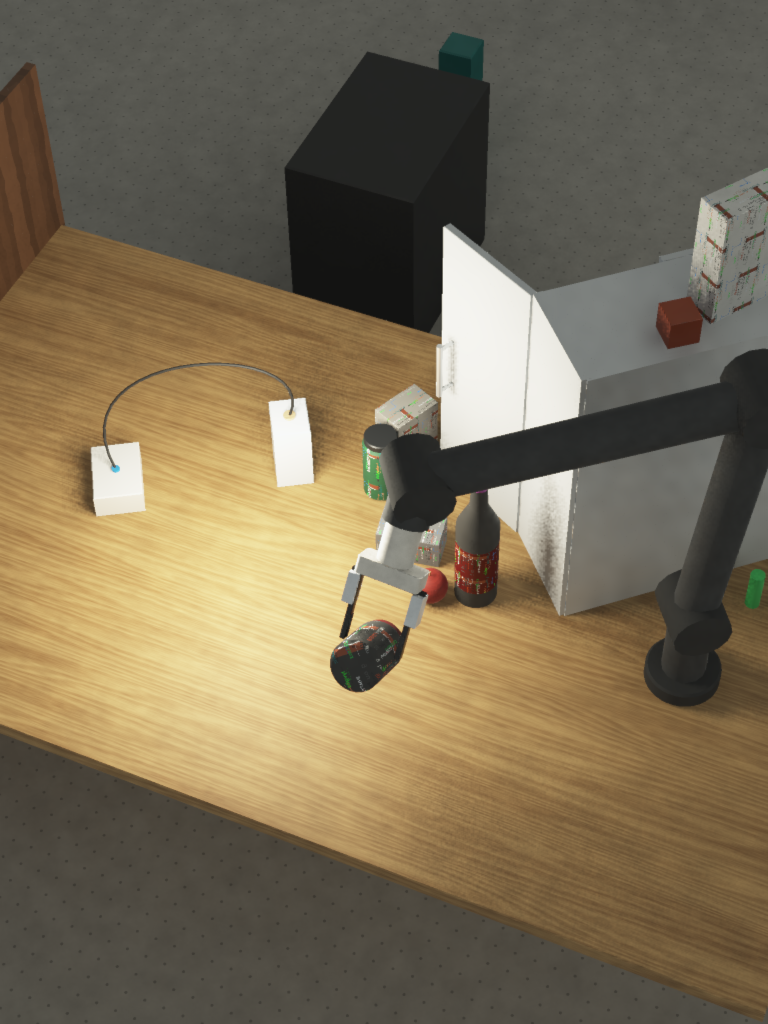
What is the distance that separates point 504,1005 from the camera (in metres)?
3.717

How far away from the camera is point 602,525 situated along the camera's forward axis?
322.2 cm

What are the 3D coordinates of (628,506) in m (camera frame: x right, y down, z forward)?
(0.406, -0.009, 3.206)

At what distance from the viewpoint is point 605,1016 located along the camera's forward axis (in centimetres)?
370.0

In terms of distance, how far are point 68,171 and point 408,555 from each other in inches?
106.79

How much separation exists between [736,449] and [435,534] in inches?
29.40

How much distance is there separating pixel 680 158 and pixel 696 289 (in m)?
2.431

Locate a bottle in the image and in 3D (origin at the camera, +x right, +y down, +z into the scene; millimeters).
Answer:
[477, 552], at (159, 69, 3280)

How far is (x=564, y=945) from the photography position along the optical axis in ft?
9.853

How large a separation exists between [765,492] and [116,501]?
1.161 m

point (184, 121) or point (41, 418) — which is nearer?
point (41, 418)

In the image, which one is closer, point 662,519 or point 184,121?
point 662,519

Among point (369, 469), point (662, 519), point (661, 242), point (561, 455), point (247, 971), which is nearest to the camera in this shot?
point (561, 455)

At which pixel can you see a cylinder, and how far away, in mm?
(755,588), 3347 mm

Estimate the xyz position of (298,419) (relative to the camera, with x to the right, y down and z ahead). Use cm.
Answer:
(-15.5, -16.8, 350.1)

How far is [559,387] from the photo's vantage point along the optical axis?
119.97 inches

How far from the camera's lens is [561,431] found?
285.1 cm

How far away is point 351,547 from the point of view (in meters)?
3.491

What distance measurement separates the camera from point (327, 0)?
5.816 metres
